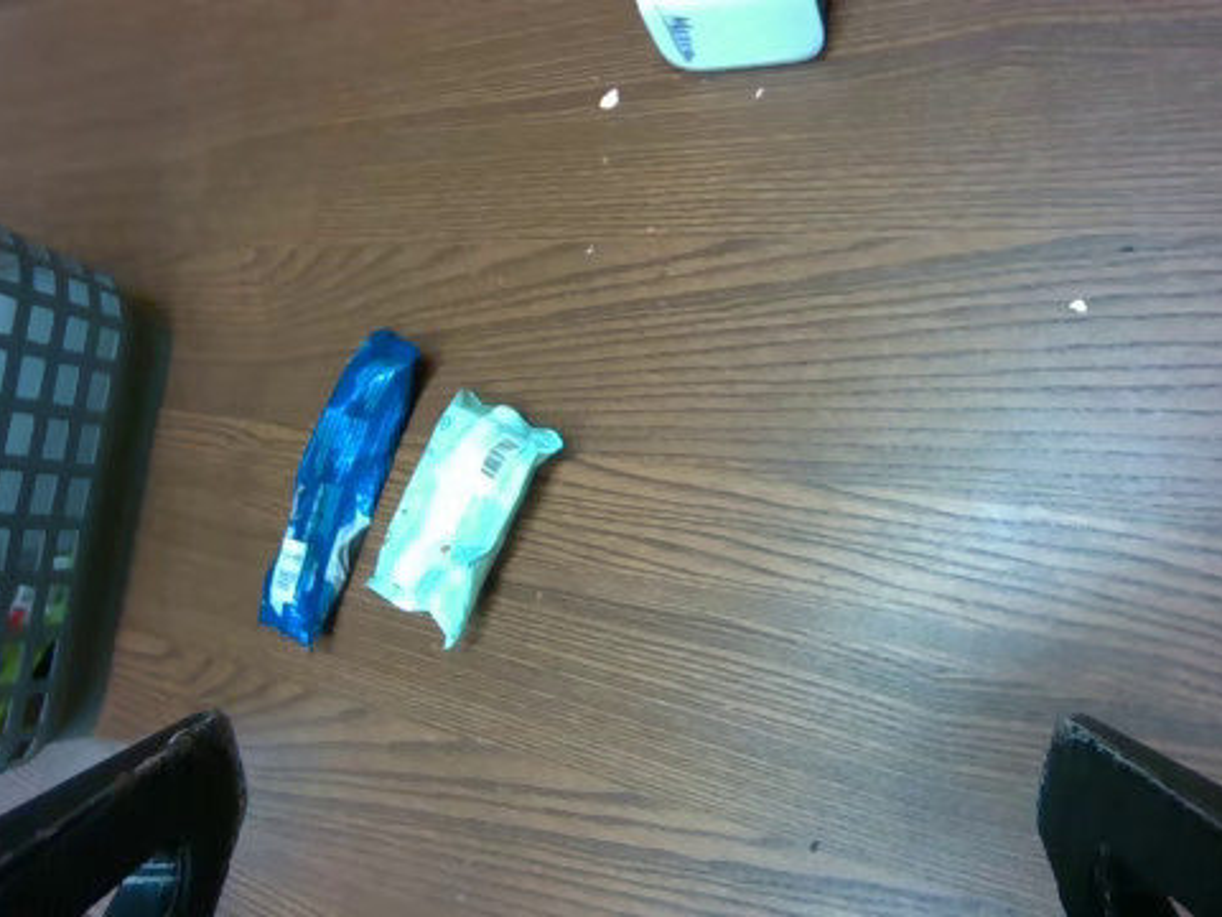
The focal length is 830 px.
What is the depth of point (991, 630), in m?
0.350
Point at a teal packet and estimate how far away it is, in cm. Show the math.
Location: (487, 449)
Opposite edges: (406, 609), (513, 409)
Span in the image = √((513 − 406)² + (609 − 409)²) = 227 px
Actual span ≈ 12.3 cm
Distance from the camera = focal length × actual span / span in the image = 830 × 12.3 / 227 = 45.0 cm
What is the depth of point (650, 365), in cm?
43.9
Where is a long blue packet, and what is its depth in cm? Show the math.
Location: (357, 429)
Opposite edges: (286, 633), (391, 332)
Span in the image = √((391 − 286)² + (633 − 332)²) = 319 px
Actual span ≈ 19.0 cm
Distance from the camera = focal length × actual span / span in the image = 830 × 19.0 / 319 = 49.4 cm
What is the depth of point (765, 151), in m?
0.427
